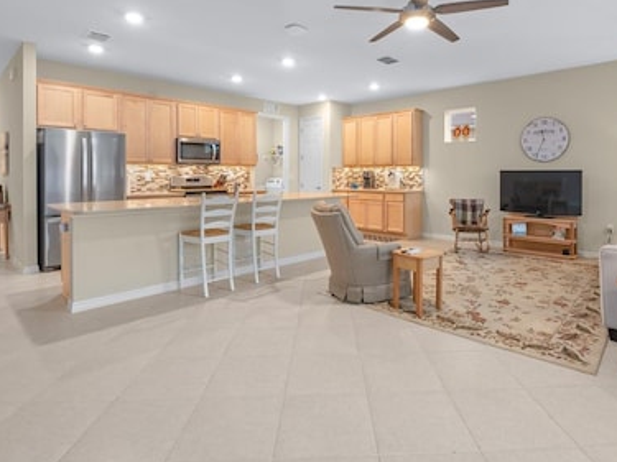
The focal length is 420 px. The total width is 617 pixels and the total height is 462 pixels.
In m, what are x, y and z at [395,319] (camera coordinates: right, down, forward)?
(0.75, 0.73, 3.50)

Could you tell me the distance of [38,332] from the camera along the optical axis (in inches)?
136

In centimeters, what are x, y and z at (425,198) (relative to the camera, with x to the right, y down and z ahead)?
(225, -64, 766)

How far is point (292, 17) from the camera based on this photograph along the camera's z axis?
13.2ft

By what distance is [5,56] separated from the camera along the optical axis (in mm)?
5736

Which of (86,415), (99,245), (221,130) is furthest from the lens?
(221,130)

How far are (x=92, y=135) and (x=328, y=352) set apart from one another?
4474 millimetres

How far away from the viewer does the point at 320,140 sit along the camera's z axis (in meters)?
8.83

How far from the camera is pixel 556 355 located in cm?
267

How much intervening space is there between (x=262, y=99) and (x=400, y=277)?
559 cm

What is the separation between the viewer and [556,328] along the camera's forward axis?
3139 mm

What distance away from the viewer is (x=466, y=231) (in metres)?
6.08

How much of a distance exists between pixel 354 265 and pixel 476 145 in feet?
13.9

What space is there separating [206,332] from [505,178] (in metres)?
5.08

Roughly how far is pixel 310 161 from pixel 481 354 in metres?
6.82

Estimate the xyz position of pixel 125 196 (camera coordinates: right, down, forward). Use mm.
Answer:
(-2497, -520, 6099)

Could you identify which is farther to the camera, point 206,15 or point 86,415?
point 206,15

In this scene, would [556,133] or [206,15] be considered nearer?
[206,15]

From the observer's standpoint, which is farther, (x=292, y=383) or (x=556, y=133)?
(x=556, y=133)

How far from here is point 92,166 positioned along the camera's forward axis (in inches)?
224

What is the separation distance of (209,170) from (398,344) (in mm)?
5581

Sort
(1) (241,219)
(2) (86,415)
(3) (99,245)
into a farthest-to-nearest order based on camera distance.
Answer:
1. (1) (241,219)
2. (3) (99,245)
3. (2) (86,415)

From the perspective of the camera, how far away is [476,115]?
6.74 metres
